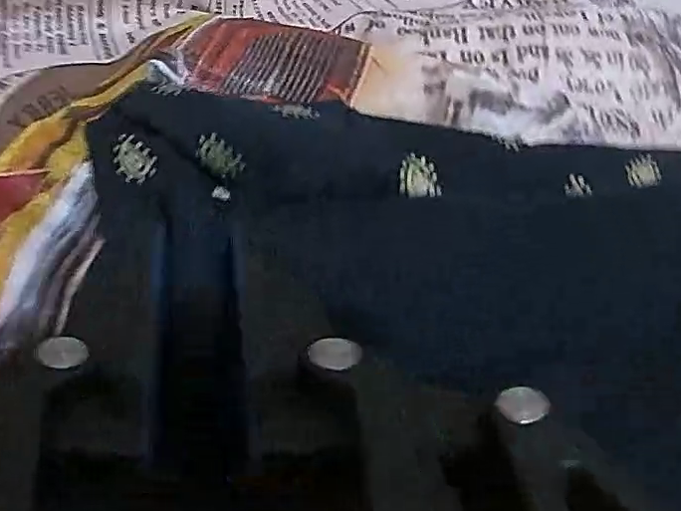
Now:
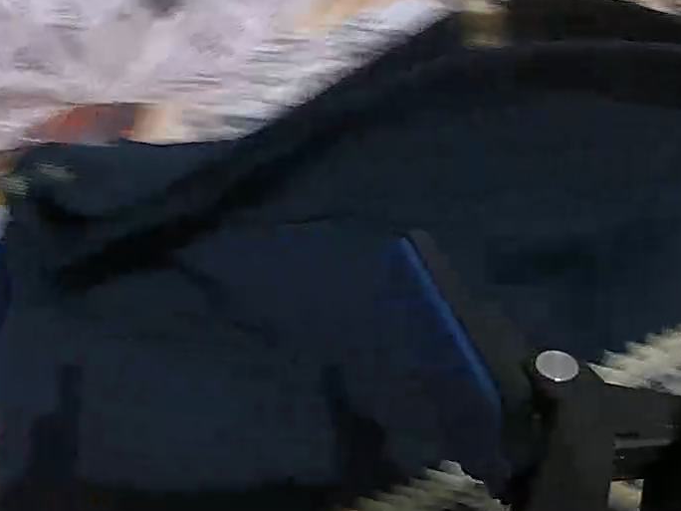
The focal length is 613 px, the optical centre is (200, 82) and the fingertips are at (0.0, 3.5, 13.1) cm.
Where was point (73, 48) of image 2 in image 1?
out of view
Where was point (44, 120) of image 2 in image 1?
[174, 30]
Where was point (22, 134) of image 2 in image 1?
[134, 47]
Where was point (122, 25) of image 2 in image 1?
out of view
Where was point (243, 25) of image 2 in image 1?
out of view
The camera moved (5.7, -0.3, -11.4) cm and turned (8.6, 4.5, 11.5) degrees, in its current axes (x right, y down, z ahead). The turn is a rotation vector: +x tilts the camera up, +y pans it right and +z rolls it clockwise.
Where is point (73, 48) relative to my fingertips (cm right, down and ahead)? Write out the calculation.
Same point in image 1: out of view, so can't triangulate
Depth by eye ≈ 35.5 cm
Right of the camera = (x - centre x) * depth / focal length = (73 - 200) * 35.5 / 613 = -7.4 cm
Down from the camera = (y - centre y) * depth / focal length = (48 - 82) * 35.5 / 613 = -2.0 cm
From the fingertips = (right, down, depth) - fingertips = (-7.4, -2.0, 35.5) - (0.0, 3.5, 13.1) = (-7.4, -5.5, 22.4) cm
Between the fingers? no
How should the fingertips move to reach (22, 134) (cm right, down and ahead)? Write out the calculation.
Same point in image 1: (134, 47)
Lens distortion: too large to triangulate
Depth by eye ≈ 30.2 cm
Right of the camera ≈ -9.1 cm
Down from the camera ≈ 2.7 cm
From the fingertips = (right, down, depth) - fingertips = (-9.1, 2.7, 30.2) - (0.0, 3.5, 13.1) = (-9.1, -0.8, 17.1) cm
Between the fingers? no
